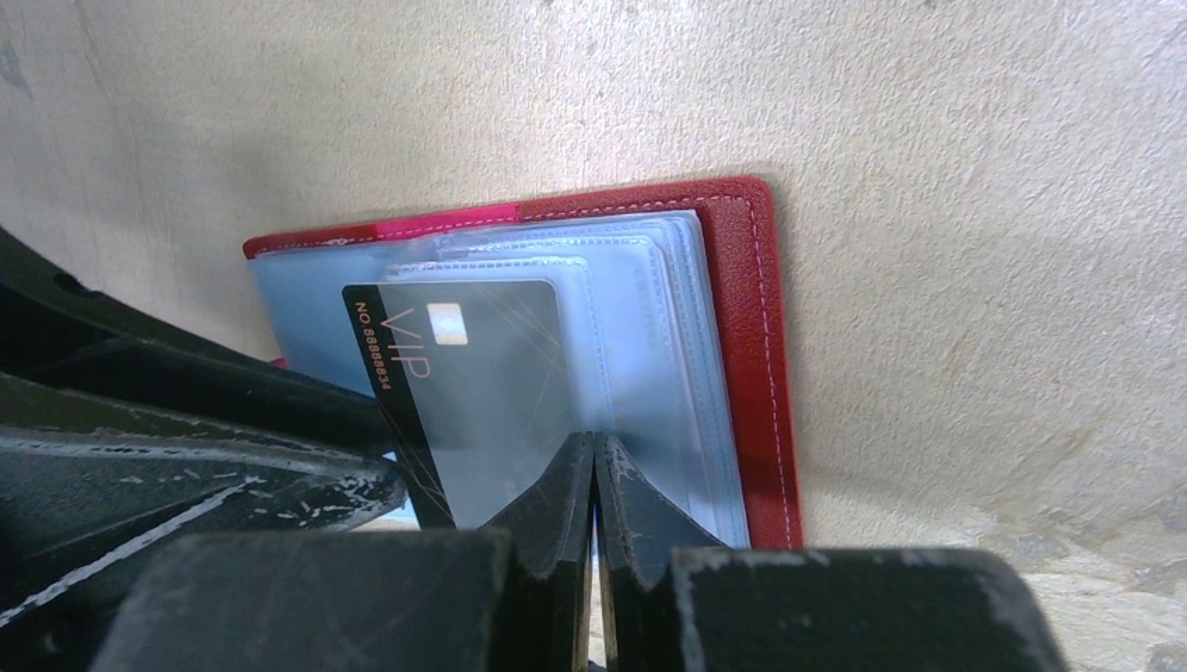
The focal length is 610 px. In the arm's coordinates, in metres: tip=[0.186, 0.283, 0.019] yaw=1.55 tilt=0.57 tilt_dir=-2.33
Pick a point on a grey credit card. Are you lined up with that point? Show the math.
Grey credit card: at (464, 356)
Going straight down, the gripper lands at: (620, 424)
Offset right in the image ~ -0.033 m
Offset up in the image ~ 0.020 m
Image right, in the arm's axes = (cos(yaw), sin(yaw)) = (cos(1.55), sin(1.55)) = (0.021, 1.000)
Image up, in the arm's axes = (-sin(yaw), cos(yaw)) = (-1.000, 0.021)
Move = offset right * image right + offset up * image up = -0.033 * (0.021, 1.000) + 0.020 * (-1.000, 0.021) = (-0.021, -0.033) m
Goal = tip + move = (0.186, 0.283) + (-0.021, -0.033) = (0.165, 0.250) m
Distance to move = sqrt((-0.021)**2 + (-0.033)**2) = 0.039 m
Lined up (within 0.02 m)? 0.039 >= 0.02, so no
